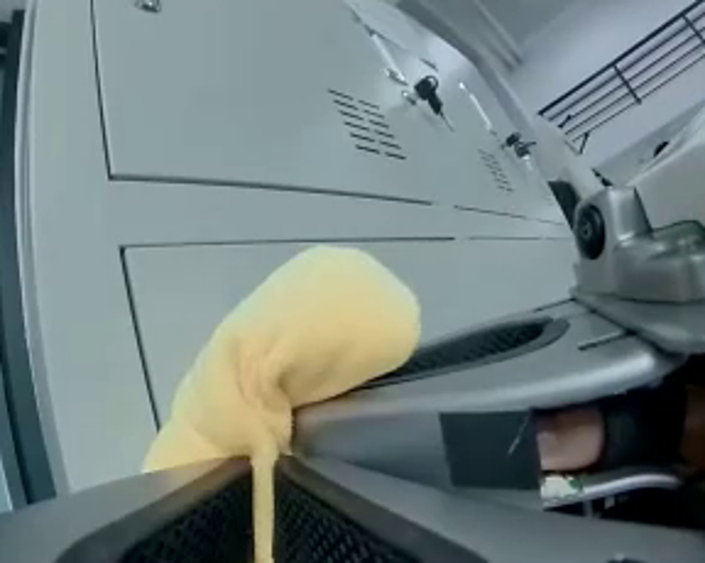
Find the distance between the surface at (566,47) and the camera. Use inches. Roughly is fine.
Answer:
206 in
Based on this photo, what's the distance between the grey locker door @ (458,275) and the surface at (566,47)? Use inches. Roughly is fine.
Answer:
278 in
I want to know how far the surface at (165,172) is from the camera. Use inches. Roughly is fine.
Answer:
6 in
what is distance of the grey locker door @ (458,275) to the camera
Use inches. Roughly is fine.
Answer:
12 in
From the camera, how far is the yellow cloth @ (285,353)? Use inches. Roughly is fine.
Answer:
4 in
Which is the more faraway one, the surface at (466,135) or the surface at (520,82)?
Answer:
the surface at (520,82)
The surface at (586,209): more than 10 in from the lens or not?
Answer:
no
